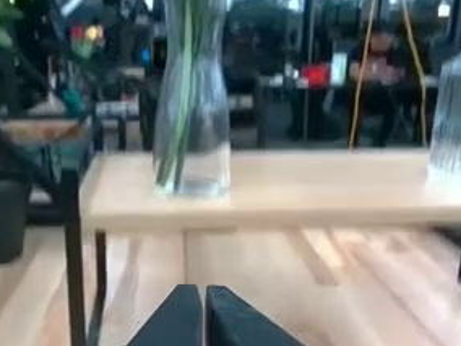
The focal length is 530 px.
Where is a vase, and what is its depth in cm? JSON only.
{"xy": [192, 117], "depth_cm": 36.3}
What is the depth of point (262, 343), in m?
0.08
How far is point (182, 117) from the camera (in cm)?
36.5
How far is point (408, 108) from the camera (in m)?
4.07
